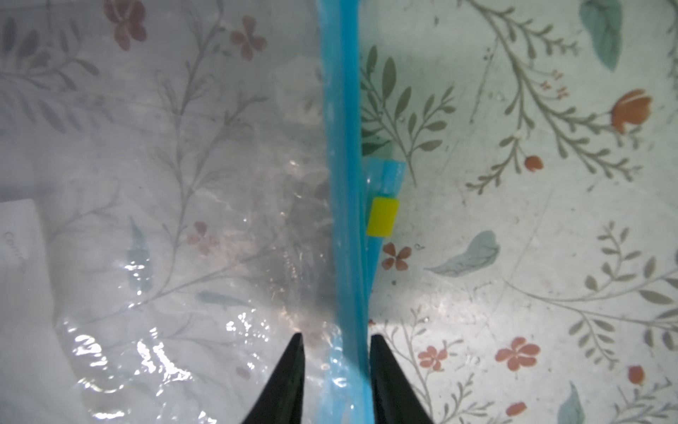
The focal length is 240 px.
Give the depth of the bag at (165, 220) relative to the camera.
It's about 10.4 centimeters away.

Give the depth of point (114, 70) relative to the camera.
It's about 9.0 centimeters away.

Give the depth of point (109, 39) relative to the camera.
It's about 8.7 centimeters away.

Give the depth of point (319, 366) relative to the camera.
It's about 11.5 centimeters away.

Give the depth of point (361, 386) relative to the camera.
It's about 11.4 centimeters away.

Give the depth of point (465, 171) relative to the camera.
It's about 8.7 centimeters away.

